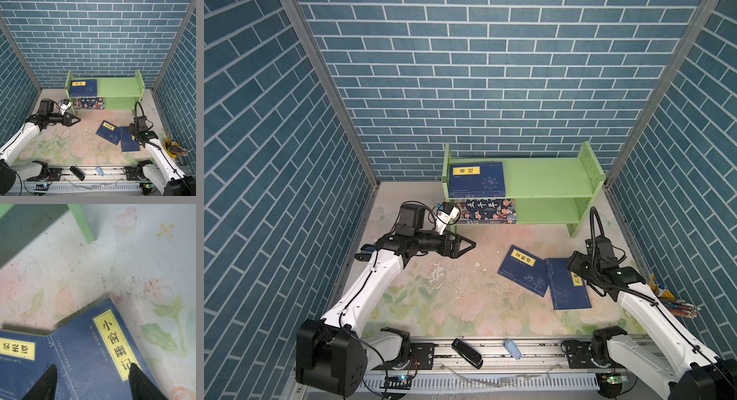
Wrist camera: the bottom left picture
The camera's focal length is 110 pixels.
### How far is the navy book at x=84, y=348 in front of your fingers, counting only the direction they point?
roughly 6.6 centimetres

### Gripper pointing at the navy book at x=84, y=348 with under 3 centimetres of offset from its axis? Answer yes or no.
no

